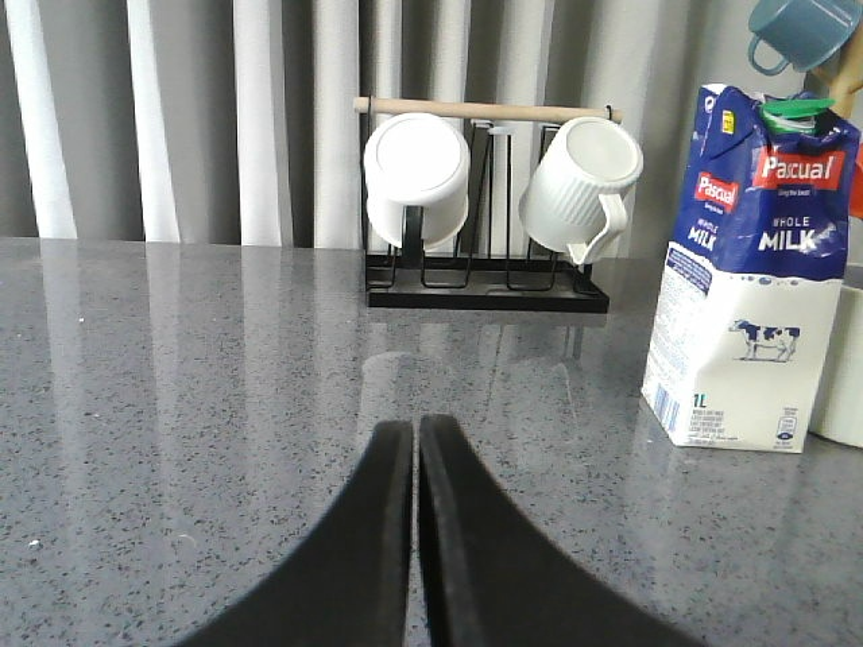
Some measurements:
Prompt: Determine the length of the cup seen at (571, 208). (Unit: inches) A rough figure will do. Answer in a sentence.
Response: In real life, the cup seen at (571, 208) is about 5 in long.

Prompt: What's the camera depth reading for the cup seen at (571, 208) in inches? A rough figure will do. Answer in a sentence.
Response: The picture puts the cup seen at (571, 208) at a depth of 22 in.

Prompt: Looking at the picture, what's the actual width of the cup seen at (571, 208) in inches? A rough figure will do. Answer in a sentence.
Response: The width across the cup seen at (571, 208) works out to 3 in.

